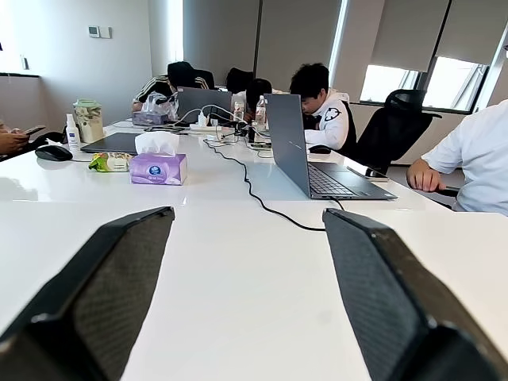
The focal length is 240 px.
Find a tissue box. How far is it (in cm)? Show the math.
Pixel: (151, 168)
Edges: (158, 183), (159, 155)
Span in pixels = sqrt((159 - 158)**2 + (183 - 155)**2) = 28 px
Real span ~ 7.3 cm
Distance = focal length * real span / span in pixels = 240 * 7.3 / 28 = 62.6 cm
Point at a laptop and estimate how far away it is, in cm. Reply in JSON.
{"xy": [321, 180], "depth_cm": 73.8}
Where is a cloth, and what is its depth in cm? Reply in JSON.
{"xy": [475, 146], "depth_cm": 91.7}
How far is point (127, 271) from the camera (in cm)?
6.8
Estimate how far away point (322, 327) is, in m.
0.272
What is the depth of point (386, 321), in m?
0.060
